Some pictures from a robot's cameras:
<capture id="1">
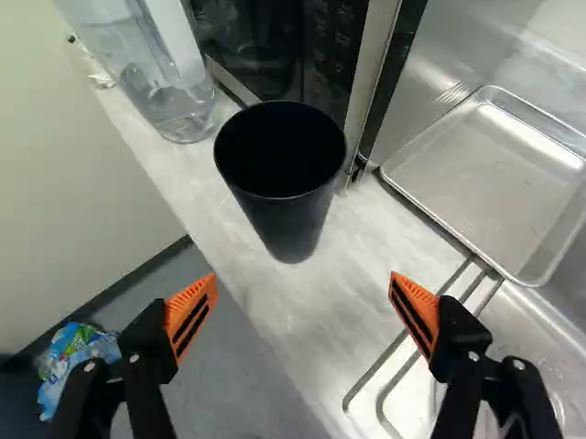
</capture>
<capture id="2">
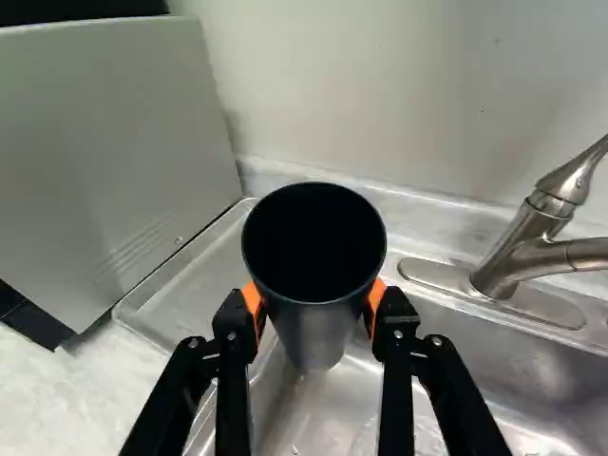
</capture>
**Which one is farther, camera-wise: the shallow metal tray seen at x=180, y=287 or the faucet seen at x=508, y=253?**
shallow metal tray

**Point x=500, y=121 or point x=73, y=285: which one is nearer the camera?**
point x=73, y=285

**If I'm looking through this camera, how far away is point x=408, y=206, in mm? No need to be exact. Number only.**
399

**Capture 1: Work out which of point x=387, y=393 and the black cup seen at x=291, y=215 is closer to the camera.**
black cup seen at x=291, y=215

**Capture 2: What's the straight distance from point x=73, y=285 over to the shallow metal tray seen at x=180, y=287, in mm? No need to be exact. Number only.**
122

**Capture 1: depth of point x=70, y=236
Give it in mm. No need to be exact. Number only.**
727

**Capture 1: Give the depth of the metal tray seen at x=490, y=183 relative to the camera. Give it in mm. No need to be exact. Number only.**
320

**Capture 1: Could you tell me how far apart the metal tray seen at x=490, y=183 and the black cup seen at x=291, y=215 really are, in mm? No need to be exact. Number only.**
340

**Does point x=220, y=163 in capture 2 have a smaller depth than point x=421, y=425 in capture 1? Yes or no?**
No.

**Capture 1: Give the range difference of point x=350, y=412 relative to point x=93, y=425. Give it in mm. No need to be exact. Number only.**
131

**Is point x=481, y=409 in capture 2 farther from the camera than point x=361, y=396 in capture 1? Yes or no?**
No.

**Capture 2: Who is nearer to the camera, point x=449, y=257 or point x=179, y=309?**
point x=179, y=309

